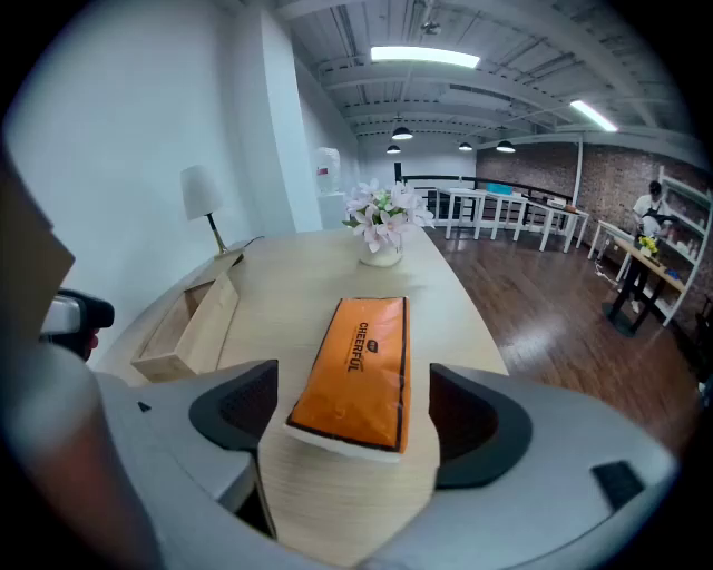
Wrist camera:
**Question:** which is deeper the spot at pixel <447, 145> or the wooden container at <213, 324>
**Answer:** Ranking the spot at pixel <447, 145> and the wooden container at <213, 324> by depth, the farther comes out as the spot at pixel <447, 145>.

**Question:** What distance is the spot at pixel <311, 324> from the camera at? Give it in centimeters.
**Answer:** The spot at pixel <311, 324> has a depth from the camera of 27.6 cm.

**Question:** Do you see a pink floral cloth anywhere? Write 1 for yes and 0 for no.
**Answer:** 0

